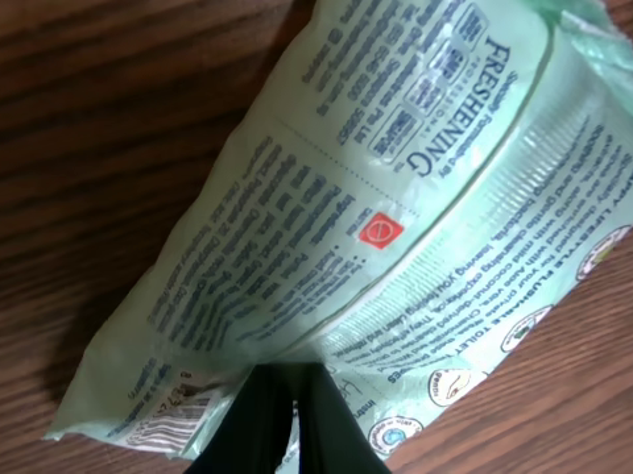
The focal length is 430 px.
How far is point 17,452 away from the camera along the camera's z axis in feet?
0.33

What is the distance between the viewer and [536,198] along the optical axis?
7.5 centimetres

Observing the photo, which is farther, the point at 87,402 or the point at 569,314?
the point at 569,314

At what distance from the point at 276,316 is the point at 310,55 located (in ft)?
0.15

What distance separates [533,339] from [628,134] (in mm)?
80

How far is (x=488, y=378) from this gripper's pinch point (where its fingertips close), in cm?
7.7

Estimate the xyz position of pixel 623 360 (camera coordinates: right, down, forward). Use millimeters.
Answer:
(103, 42, 153)

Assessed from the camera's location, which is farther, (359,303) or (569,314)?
(569,314)

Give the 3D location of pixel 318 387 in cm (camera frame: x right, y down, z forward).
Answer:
(0.0, 2.8, 8.0)

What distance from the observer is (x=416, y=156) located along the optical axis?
6.9 centimetres

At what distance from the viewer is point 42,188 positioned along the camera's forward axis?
7.7cm

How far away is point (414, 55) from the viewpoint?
6.4 cm

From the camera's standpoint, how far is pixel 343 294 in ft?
0.25

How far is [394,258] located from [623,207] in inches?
1.57

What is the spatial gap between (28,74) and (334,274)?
63mm

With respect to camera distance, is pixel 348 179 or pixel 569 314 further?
pixel 569 314

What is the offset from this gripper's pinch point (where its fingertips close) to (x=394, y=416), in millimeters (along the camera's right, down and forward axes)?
(27, 7, 3)

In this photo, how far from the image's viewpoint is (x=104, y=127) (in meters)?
0.08

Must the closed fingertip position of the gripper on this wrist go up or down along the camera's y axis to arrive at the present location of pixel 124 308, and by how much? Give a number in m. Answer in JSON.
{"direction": "up", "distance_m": 0.019}

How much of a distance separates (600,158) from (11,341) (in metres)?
0.12

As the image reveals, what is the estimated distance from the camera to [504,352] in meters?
0.09

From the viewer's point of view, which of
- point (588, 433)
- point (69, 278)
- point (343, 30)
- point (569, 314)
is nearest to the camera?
point (343, 30)

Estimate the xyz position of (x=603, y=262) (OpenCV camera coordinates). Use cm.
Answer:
(8.2, 0.7, 13.0)

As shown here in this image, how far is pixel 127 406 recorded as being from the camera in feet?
0.27

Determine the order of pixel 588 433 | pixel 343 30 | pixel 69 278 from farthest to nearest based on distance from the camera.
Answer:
pixel 588 433 → pixel 69 278 → pixel 343 30

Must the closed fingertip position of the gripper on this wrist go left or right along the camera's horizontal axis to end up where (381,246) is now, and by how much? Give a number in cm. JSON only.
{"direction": "right", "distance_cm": 2.1}

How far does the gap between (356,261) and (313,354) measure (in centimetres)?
2.3
